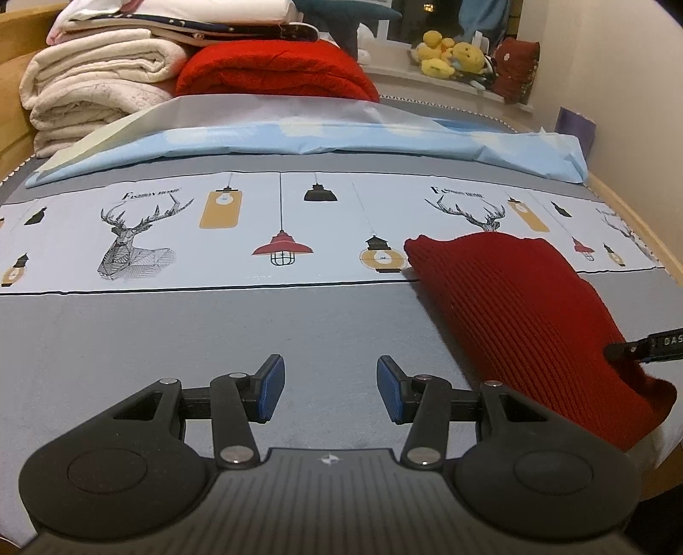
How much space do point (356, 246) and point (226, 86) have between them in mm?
607

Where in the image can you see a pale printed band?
[299, 231]

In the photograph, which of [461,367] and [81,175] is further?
[81,175]

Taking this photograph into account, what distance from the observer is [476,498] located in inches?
1.76

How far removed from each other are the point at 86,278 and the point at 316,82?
0.71 meters

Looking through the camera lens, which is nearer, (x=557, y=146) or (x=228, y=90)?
(x=228, y=90)

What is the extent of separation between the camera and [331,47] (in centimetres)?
76.3

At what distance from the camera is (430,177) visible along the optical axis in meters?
0.65

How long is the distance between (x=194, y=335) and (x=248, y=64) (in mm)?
701

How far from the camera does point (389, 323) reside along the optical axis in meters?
0.35

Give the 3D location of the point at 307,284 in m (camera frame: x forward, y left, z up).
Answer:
(0.388, 0.031, 0.002)

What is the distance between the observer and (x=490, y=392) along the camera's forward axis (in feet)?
0.29

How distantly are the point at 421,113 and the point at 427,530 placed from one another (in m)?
1.28

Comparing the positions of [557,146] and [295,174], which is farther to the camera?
[557,146]

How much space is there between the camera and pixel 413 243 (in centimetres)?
41.6

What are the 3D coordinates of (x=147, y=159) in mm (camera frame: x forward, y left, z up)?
(621, 440, 299)

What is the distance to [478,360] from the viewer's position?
0.30 m

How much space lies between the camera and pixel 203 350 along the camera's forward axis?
0.999ft
